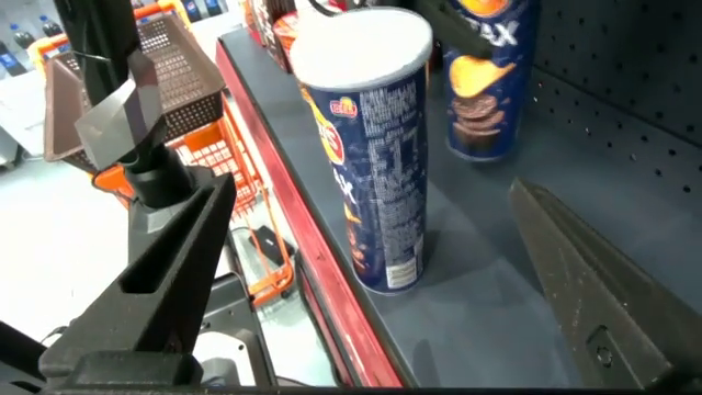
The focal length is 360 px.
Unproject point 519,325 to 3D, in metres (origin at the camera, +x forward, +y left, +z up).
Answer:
(0.272, -0.129, -0.098)

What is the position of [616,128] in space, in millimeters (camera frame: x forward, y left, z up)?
(350, -263, 67)

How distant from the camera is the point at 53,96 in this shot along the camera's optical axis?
0.731 m

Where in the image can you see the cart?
(208, 110)

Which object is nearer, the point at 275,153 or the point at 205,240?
the point at 205,240

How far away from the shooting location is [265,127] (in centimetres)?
48.6

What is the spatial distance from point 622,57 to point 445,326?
291 millimetres

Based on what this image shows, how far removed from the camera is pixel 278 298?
1.266 m

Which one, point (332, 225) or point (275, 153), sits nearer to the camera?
point (332, 225)

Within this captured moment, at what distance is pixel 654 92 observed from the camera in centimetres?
31.1

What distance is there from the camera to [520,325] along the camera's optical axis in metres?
0.272

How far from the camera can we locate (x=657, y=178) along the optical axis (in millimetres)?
329

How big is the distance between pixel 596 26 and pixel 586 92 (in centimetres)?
6.3

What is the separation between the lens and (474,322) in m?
0.279

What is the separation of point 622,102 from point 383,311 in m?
0.299

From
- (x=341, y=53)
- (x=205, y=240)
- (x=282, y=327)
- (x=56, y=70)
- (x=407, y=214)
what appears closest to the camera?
(x=205, y=240)

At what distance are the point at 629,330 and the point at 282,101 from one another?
507 mm

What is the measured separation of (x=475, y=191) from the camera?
361 mm
